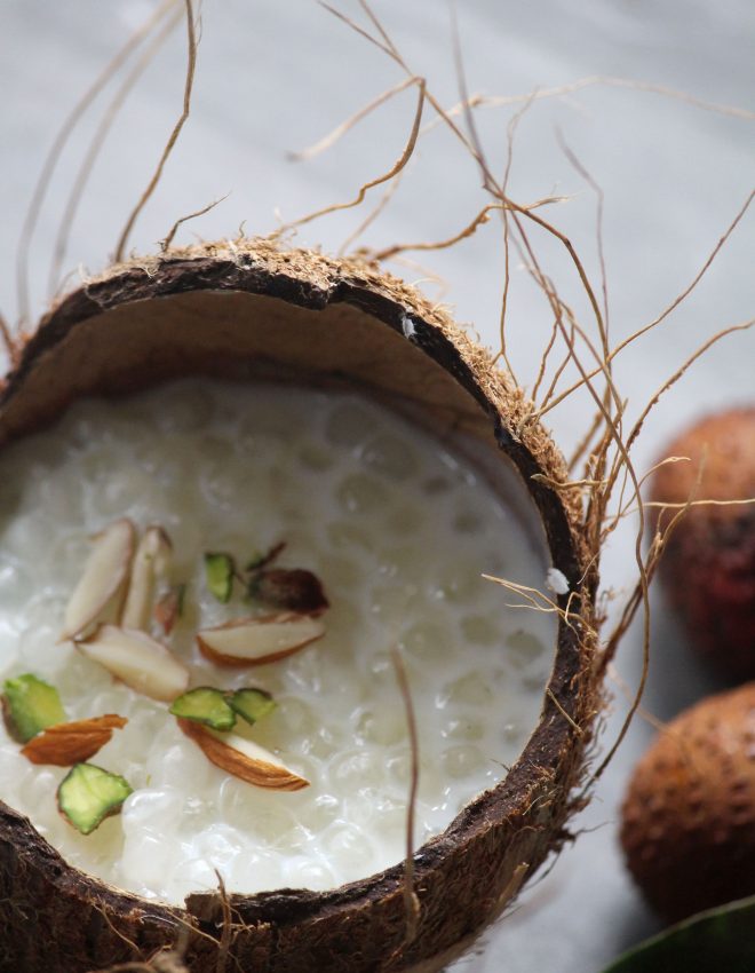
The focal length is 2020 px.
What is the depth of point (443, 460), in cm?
34.9
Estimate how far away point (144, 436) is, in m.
0.35
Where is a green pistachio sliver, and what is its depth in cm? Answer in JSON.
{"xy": [90, 796], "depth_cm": 30.8}
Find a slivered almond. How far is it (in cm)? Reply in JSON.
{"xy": [243, 758], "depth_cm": 31.5}
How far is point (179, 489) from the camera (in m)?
0.35
